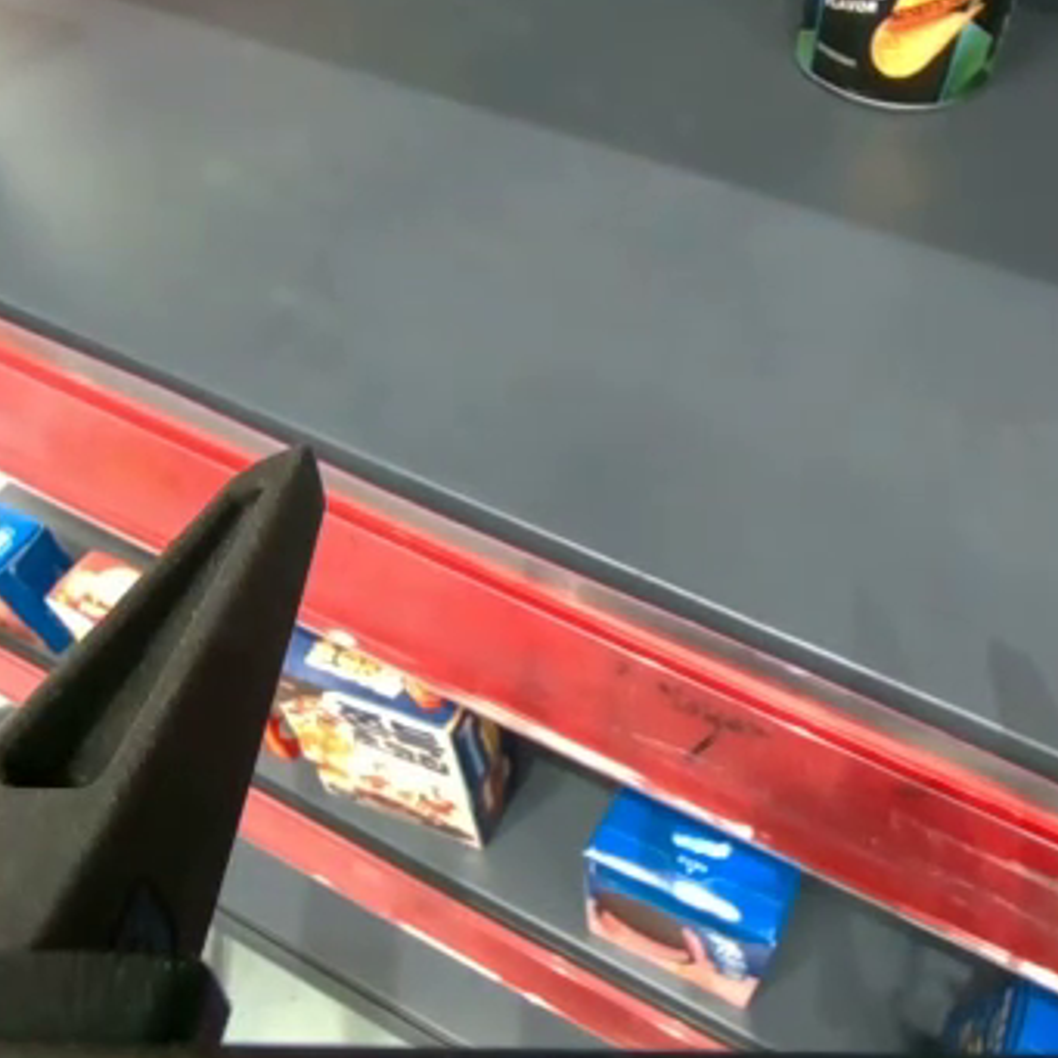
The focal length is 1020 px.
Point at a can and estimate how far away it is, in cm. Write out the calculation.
Pixel: (904, 13)
Endpoints: (798, 32), (1003, 32)
Apparent span = 1003 − 798 = 205 px
Actual span ≈ 6.9 cm
Depth = focal length × actual span ÷ apparent span = 1020 × 6.9 ÷ 205 = 34.3 cm
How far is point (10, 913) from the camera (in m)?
0.066
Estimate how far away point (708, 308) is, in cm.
29.7
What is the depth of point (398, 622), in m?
0.274
